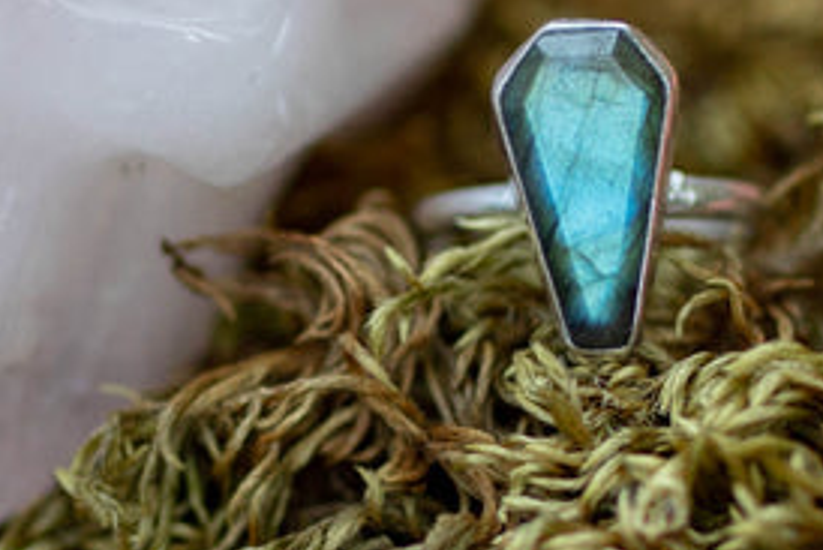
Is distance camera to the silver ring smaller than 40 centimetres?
yes
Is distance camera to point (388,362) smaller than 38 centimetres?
yes
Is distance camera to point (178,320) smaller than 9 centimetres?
no
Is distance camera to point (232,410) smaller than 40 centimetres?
yes
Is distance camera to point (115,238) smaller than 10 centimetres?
no
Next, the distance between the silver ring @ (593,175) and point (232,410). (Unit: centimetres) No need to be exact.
The distance is about 3 centimetres.
